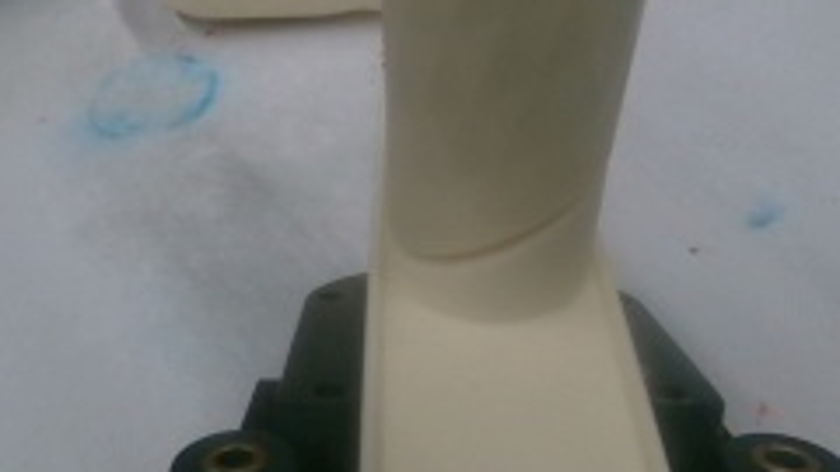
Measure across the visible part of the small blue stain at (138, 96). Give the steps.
True span ≈ 5.0 cm
Edge pixels: (89, 106), (220, 82)
Span in pixels = √((220 − 89)² + (106 − 82)²) = 133 px
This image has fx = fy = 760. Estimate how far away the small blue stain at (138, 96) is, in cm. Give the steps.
Depth = focal length × true span ÷ span in pixels = 760 × 5.0 ÷ 133 = 28.6 cm
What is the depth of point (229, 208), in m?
0.241
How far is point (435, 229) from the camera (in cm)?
9.2
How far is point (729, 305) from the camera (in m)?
0.198
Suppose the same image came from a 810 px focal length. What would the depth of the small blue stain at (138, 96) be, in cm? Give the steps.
Depth = focal length × true span ÷ span in pixels = 810 × 5.0 ÷ 133 = 30.5 cm
